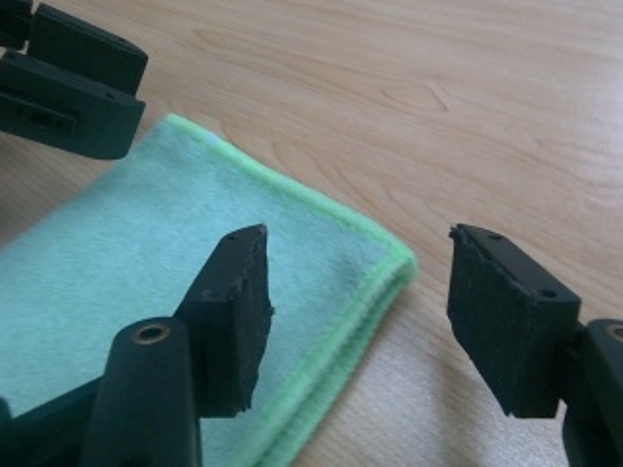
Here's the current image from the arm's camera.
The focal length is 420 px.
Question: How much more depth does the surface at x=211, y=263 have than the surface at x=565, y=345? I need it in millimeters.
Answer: 21 mm

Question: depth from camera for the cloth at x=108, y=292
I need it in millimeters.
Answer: 143 mm

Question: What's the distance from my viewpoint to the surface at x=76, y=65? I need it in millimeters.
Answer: 165 mm

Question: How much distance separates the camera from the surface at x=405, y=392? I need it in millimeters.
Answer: 115 mm

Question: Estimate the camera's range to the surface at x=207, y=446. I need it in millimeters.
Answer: 102 mm

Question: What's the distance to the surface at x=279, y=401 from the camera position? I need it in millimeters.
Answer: 114 mm

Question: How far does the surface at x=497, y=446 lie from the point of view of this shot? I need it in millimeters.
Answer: 104 mm

